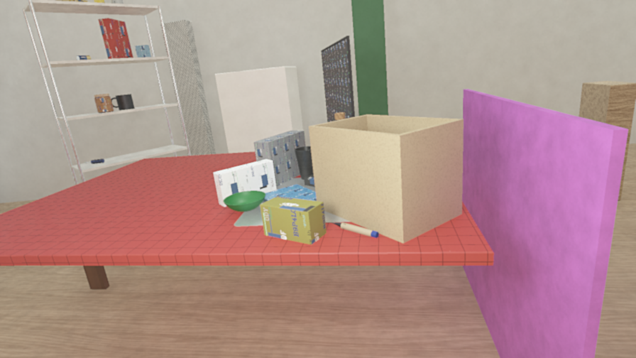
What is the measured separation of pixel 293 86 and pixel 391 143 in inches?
73.33

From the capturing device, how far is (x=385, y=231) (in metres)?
0.756

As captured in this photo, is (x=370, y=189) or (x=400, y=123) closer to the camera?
(x=370, y=189)

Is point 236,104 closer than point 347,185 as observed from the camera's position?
No

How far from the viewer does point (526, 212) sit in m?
0.919

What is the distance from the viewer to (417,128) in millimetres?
859

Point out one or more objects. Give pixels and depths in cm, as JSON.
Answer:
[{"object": "cup", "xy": [304, 161], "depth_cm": 119.7}, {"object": "box", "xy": [245, 179], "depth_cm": 106.5}]

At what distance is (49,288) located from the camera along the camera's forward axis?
196.0 centimetres

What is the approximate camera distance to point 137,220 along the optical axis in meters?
1.005

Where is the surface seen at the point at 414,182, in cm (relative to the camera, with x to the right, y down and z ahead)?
(19.0, 0.8, 70.6)

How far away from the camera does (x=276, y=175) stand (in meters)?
1.176

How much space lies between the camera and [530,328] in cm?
92.7

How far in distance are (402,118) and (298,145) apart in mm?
473

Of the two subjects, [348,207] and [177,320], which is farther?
[177,320]

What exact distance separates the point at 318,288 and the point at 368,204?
1.043m

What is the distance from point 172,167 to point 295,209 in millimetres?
1085

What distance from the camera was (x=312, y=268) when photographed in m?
1.878

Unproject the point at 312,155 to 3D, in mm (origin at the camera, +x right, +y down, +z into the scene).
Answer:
(-14, -61, 913)
